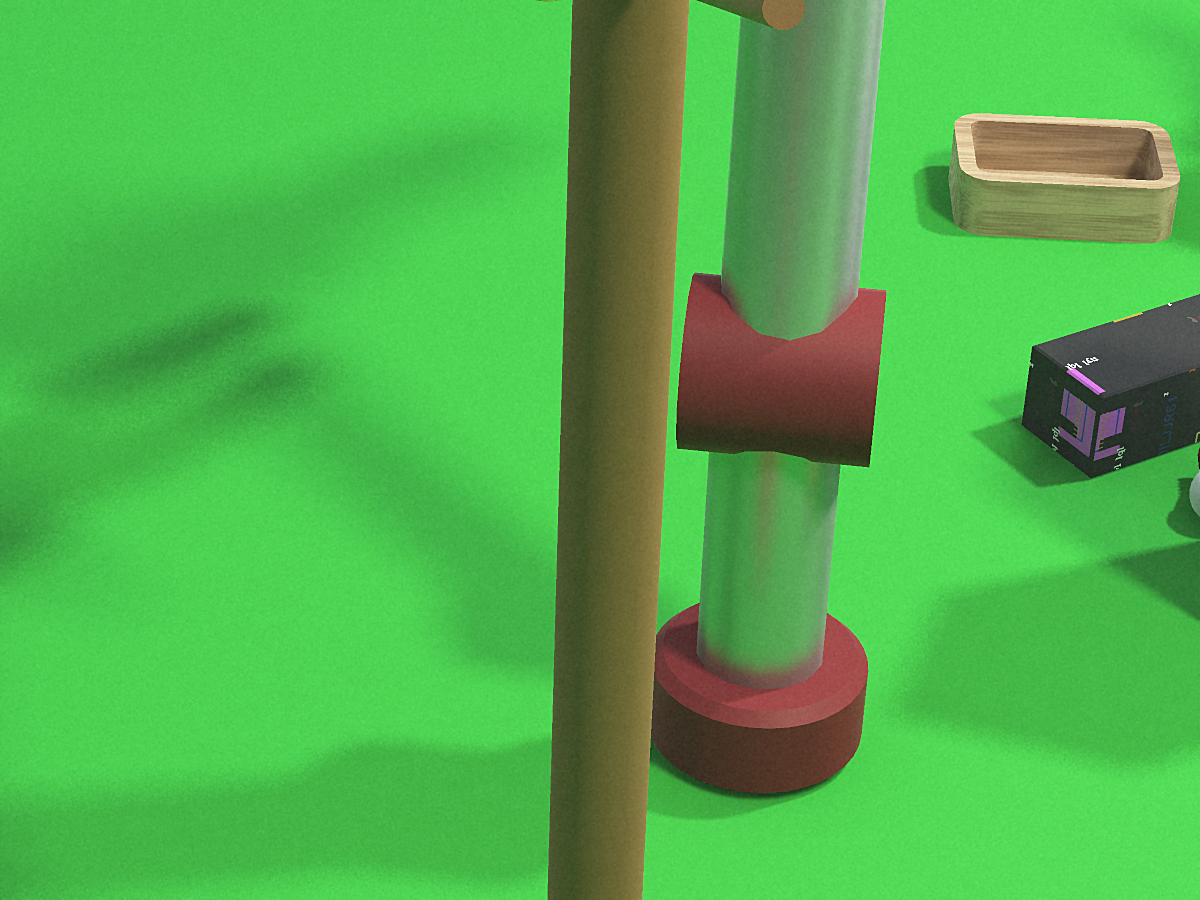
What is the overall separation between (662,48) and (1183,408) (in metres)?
0.58

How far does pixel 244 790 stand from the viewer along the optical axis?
0.93m

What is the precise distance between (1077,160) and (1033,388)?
0.22 m

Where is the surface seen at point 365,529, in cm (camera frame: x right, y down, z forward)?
(-8.7, 3.0, 105.4)

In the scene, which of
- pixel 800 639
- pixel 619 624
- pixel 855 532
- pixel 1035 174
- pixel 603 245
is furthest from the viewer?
pixel 1035 174

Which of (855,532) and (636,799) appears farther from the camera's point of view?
(855,532)

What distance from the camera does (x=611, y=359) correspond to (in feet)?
1.99

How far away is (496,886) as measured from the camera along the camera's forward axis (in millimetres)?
894

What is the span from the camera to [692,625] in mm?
953

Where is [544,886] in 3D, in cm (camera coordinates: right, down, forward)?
(-1.7, 13.8, 89.4)

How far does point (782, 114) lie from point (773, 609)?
16.8 centimetres

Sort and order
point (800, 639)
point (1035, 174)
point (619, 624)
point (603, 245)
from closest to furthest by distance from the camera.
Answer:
point (603, 245)
point (619, 624)
point (800, 639)
point (1035, 174)

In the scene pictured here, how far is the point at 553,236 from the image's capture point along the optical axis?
1245 mm

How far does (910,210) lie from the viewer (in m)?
1.28

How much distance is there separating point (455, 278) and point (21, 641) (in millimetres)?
297

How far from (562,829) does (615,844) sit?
13 mm

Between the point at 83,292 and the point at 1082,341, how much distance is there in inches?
16.32

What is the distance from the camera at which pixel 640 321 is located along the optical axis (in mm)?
603

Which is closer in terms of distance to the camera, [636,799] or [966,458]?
[636,799]

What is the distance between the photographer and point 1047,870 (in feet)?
2.98

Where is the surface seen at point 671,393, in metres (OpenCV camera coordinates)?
(0.029, -0.023, 1.140)

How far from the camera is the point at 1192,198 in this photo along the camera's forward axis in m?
1.29
